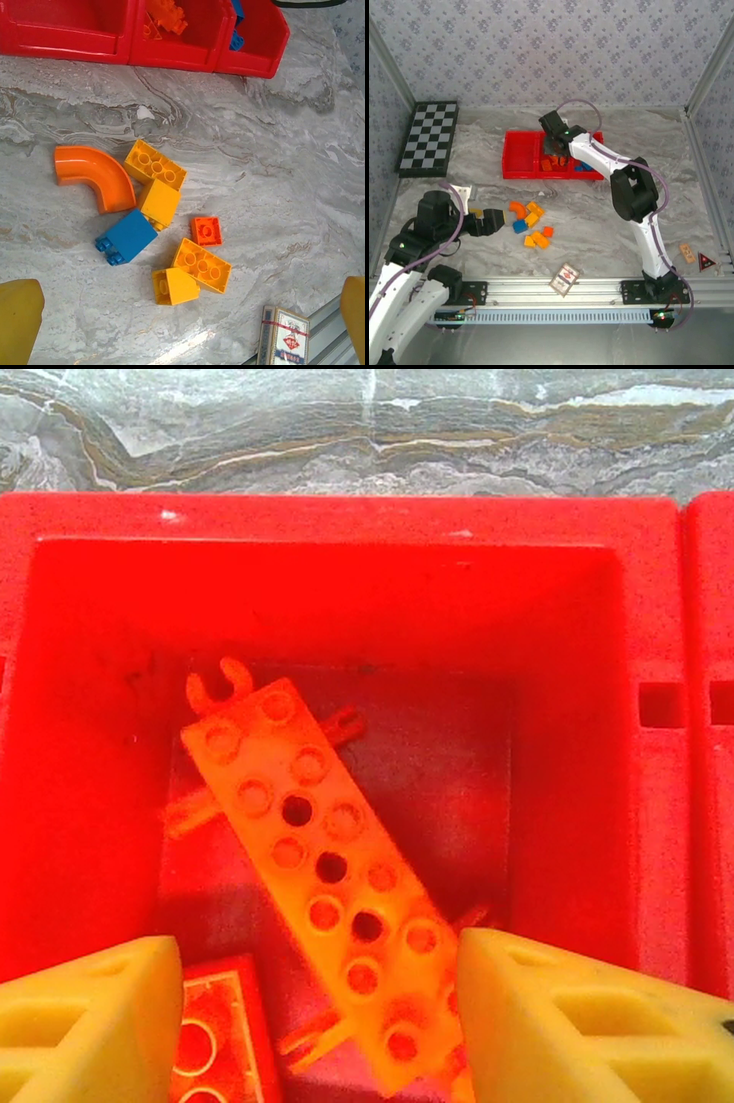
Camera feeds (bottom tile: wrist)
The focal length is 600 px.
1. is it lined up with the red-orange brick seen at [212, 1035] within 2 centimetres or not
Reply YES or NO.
NO
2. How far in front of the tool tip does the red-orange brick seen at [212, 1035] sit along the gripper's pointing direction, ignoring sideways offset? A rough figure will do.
3 centimetres
